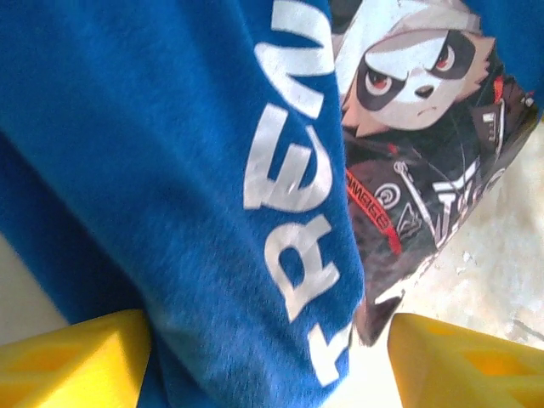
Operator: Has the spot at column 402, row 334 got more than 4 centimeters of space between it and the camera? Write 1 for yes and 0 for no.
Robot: 1
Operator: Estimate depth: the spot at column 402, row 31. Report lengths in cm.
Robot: 14.6 centimeters
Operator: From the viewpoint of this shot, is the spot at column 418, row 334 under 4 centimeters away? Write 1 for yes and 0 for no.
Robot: 0
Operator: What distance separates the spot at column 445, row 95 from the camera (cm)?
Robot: 15.1 centimeters
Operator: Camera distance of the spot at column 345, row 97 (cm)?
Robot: 13.6 centimeters
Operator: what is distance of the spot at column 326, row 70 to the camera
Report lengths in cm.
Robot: 10.6 centimeters
